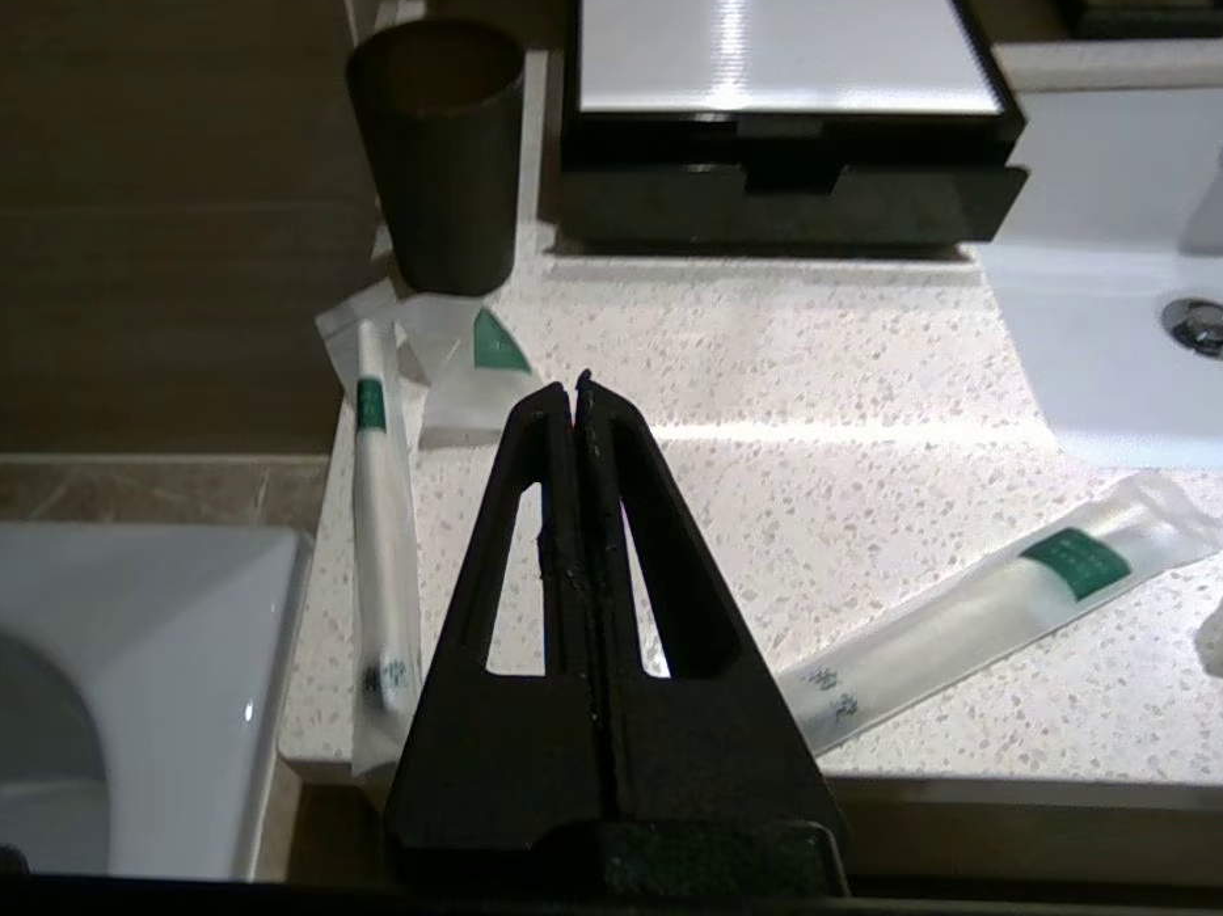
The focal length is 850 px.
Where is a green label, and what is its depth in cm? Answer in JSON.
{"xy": [1080, 560], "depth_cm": 31.5}
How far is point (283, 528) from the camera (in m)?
0.64
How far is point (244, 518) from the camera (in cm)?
65.9
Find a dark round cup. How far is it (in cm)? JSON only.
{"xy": [433, 72], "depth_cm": 38.6}
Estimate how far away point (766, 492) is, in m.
0.36
